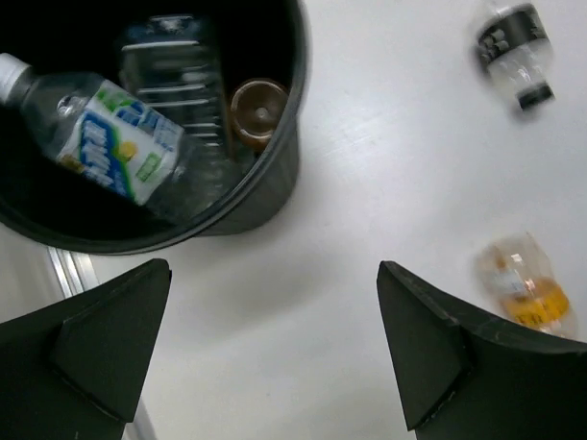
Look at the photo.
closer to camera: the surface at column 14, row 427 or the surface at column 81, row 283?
The surface at column 14, row 427
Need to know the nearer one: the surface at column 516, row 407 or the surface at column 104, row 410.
The surface at column 516, row 407
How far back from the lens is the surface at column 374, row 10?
487 mm
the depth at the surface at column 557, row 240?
439 mm
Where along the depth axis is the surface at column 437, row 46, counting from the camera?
474 mm
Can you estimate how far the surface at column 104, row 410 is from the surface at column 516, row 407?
96 mm
